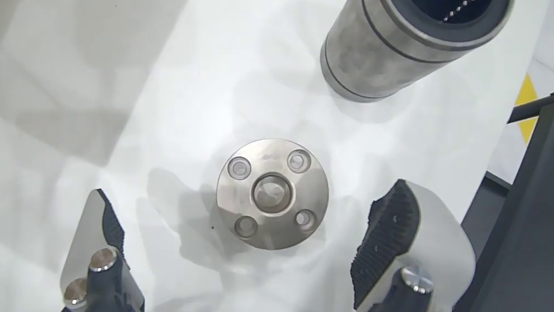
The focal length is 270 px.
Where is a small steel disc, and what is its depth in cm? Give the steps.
Pixel: (272, 194)
Opposite edges: (216, 194), (328, 194)
Span in the image = 328 - 216 = 112 px
True span ≈ 5.5 cm
Depth = focal length × true span / span in the image = 270 × 5.5 / 112 = 13.3 cm
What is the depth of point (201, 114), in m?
0.155
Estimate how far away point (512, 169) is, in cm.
75.2
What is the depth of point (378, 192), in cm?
15.4
